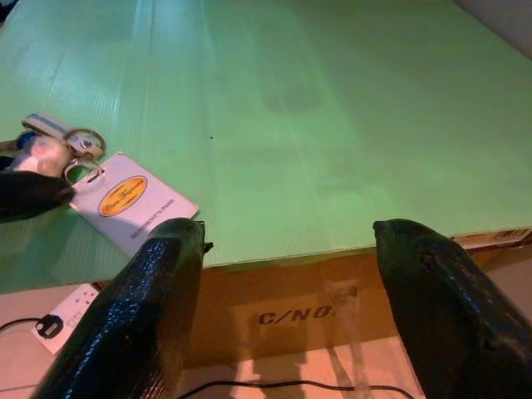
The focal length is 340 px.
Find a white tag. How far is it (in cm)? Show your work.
Pixel: (126, 201)
Opposite edges: (105, 234), (153, 176)
Span in pixels = √((153 − 105)² + (234 − 176)²) = 75 px
Real span ≈ 5.0 cm
Distance from the camera = focal length × real span / span in pixels = 340 × 5.0 / 75 = 22.7 cm
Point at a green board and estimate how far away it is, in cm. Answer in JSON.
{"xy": [312, 120], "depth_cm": 28.6}
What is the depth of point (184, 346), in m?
0.077
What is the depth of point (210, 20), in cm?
40.4
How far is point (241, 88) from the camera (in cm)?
31.0
